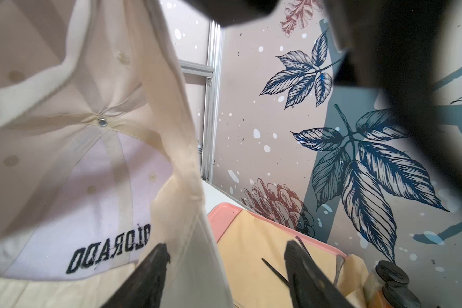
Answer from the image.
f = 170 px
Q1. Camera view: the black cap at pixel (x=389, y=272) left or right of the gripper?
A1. Right

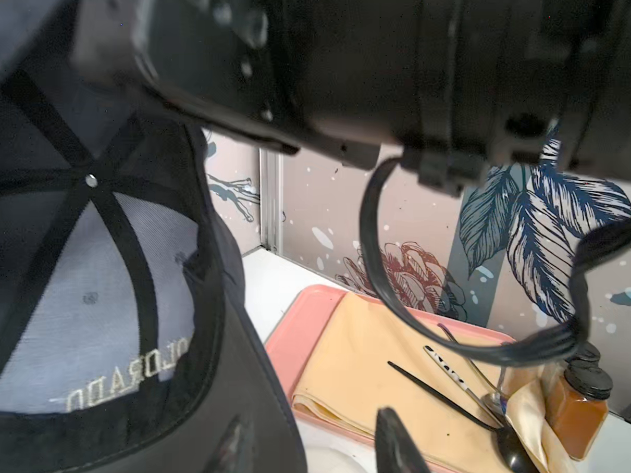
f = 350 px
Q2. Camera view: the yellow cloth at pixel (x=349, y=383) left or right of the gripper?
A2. Right

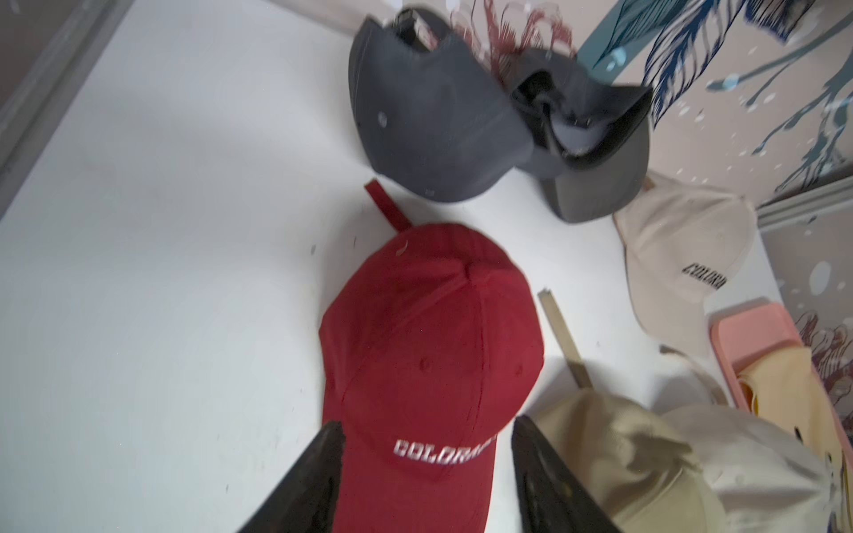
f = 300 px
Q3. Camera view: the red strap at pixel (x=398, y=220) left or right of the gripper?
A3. Left

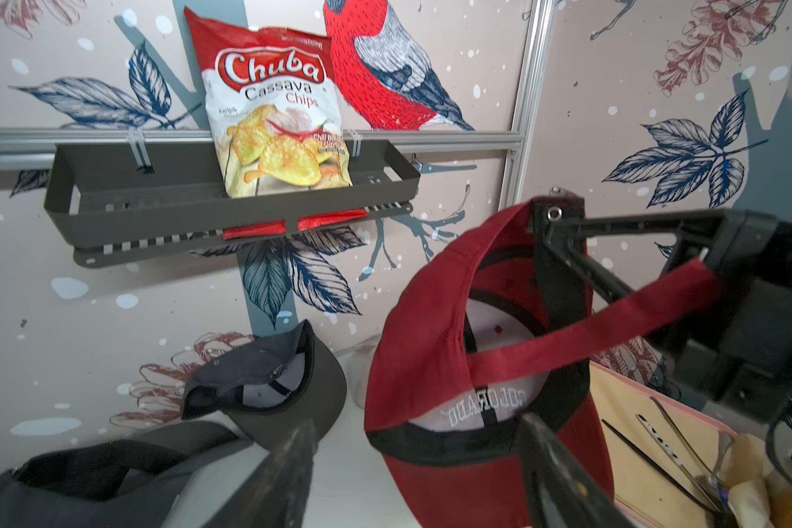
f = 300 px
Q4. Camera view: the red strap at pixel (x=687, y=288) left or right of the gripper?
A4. Right

